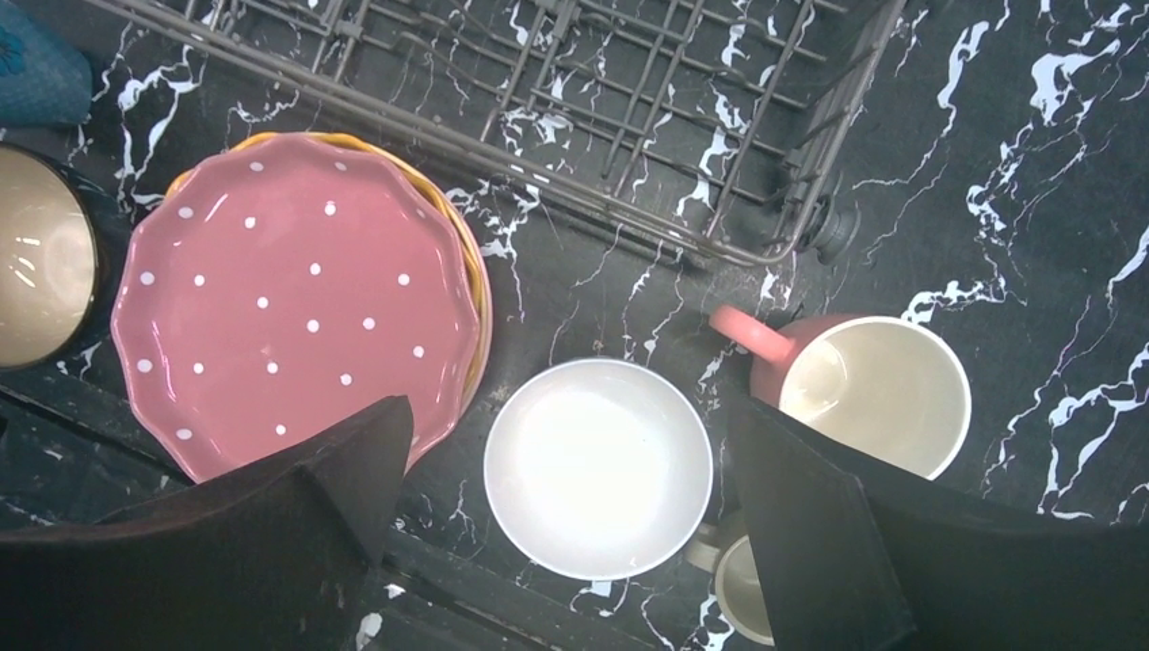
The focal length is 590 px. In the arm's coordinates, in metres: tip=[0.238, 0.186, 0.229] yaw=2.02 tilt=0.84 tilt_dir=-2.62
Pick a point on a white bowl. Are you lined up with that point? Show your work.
White bowl: pixel (600, 461)
Going straight down, the gripper lands at: (591, 357)
Offset right in the picture: about 0.005 m
Offset up in the picture: about -0.054 m
Picture right, in the arm's axes = (cos(yaw), sin(yaw)) = (cos(2.02), sin(2.02)) = (-0.434, 0.901)
Picture up, in the arm's axes = (-sin(yaw), cos(yaw)) = (-0.901, -0.434)
Move = offset right * picture right + offset up * picture up = 0.005 * (-0.434, 0.901) + (-0.054) * (-0.901, -0.434) = (0.046, 0.028) m
Target = tip + move = (0.238, 0.186) + (0.046, 0.028) = (0.284, 0.214) m
Distance to move = sqrt(0.046^2 + 0.028^2) = 0.054 m
Lined up (within 0.02 m)? 0.054 >= 0.02, so no
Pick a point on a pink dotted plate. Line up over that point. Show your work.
Pink dotted plate: pixel (293, 315)
Going straight down, the gripper lands at: (591, 357)
Offset right in the picture: about -0.163 m
Offset up in the picture: about 0.022 m
Picture right, in the arm's axes = (cos(yaw), sin(yaw)) = (cos(2.02), sin(2.02)) = (-0.434, 0.901)
Picture up, in the arm's axes = (-sin(yaw), cos(yaw)) = (-0.901, -0.434)
Move = offset right * picture right + offset up * picture up = -0.163 * (-0.434, 0.901) + 0.022 * (-0.901, -0.434) = (0.051, -0.156) m
Target = tip + move = (0.238, 0.186) + (0.051, -0.156) = (0.289, 0.030) m
Distance to move = sqrt(0.051^2 + (-0.156)^2) = 0.164 m
Lined up already (within 0.02 m)? 0.164 >= 0.02, so no
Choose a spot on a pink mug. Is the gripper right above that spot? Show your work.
Pink mug: pixel (859, 373)
Going straight down, the gripper lands at: (591, 357)
Offset right in the picture: about 0.153 m
Offset up in the picture: about -0.014 m
Picture right, in the arm's axes = (cos(yaw), sin(yaw)) = (cos(2.02), sin(2.02)) = (-0.434, 0.901)
Picture up, in the arm's axes = (-sin(yaw), cos(yaw)) = (-0.901, -0.434)
Move = offset right * picture right + offset up * picture up = 0.153 * (-0.434, 0.901) + (-0.014) * (-0.901, -0.434) = (-0.054, 0.144) m
Target = tip + move = (0.238, 0.186) + (-0.054, 0.144) = (0.184, 0.330) m
Distance to move = sqrt((-0.054)^2 + 0.144^2) = 0.154 m
Lined up (within 0.02 m)? 0.154 >= 0.02, so no
